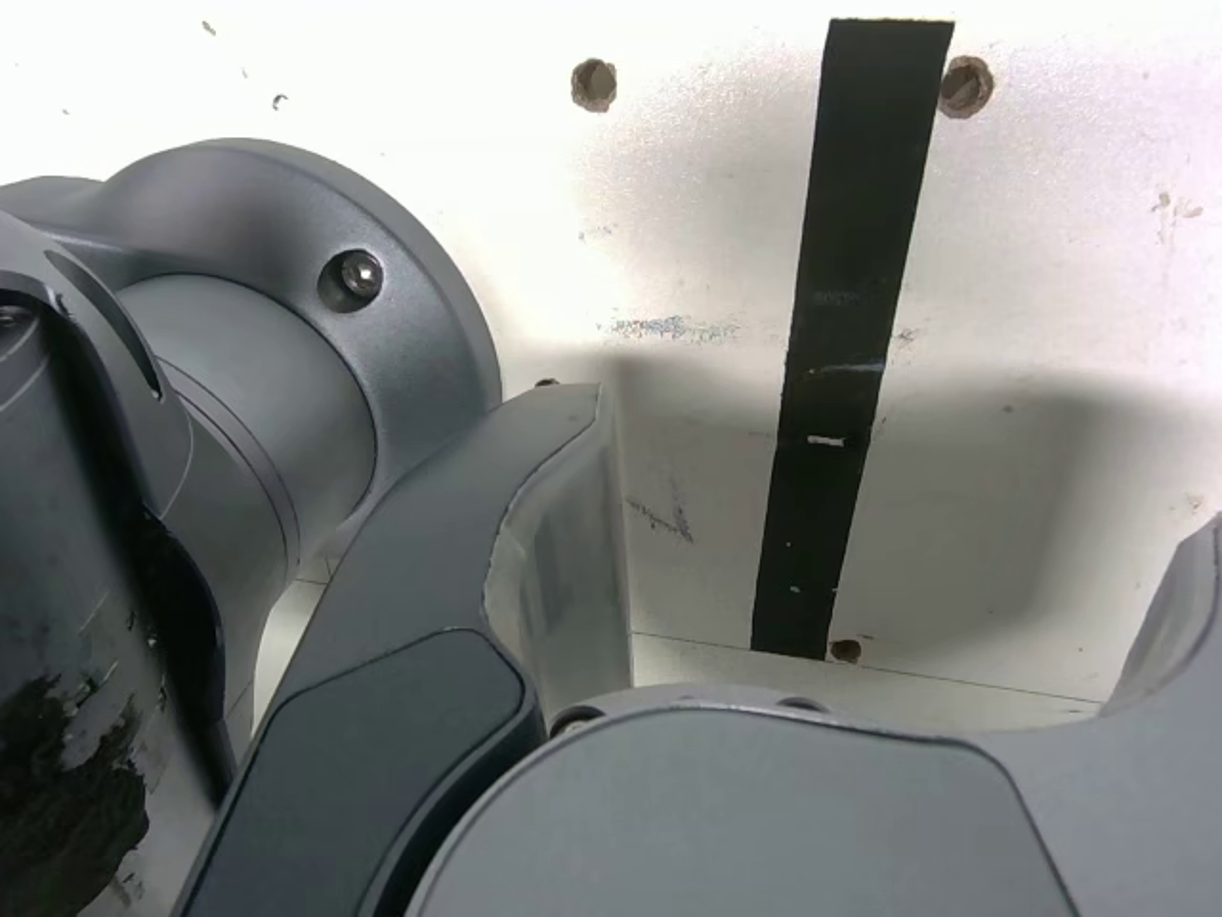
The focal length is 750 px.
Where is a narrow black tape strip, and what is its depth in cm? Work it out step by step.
Position in the image: (846, 346)
Edges: (792, 323), (889, 343)
Size in the image = √((889 − 792)² + (343 − 323)²) = 99 px
Real size ≈ 2.0 cm
Distance from the camera = focal length × real size / size in the image = 750 × 2.0 / 99 = 15.2 cm
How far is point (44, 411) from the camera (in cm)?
8.6
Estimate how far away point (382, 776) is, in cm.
6.2
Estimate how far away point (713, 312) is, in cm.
15.5
